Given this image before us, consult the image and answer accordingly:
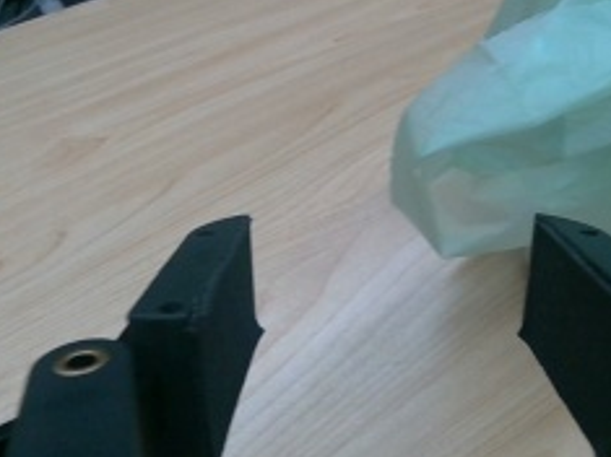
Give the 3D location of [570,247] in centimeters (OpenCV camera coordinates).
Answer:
(4.4, 0.3, 9.0)

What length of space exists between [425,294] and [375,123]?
129 millimetres

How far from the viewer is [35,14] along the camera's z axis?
1.85 m

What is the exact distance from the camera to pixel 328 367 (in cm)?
23.6

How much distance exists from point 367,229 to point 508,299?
78 millimetres

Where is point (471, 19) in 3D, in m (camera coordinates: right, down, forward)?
(0.124, -0.156, 0.418)

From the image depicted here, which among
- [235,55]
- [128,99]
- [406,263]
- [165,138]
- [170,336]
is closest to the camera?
[170,336]

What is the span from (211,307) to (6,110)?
1.197ft

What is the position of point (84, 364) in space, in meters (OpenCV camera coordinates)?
(-0.028, 0.018, 0.074)

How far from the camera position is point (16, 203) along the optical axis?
32.4cm

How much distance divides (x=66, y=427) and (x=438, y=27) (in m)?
0.41

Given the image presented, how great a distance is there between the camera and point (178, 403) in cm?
8.0

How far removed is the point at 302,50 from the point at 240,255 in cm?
33.2

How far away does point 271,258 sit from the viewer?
0.919 feet

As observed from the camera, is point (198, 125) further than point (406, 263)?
Yes

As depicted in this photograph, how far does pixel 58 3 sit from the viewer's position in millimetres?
1882

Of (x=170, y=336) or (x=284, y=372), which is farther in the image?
(x=284, y=372)

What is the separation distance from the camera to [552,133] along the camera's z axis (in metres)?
0.14

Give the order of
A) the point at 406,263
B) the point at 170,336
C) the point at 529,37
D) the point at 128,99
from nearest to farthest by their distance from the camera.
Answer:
the point at 170,336 → the point at 529,37 → the point at 406,263 → the point at 128,99

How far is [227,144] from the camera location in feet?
1.12

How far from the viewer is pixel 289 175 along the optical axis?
0.32 meters

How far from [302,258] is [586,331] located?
0.657 ft
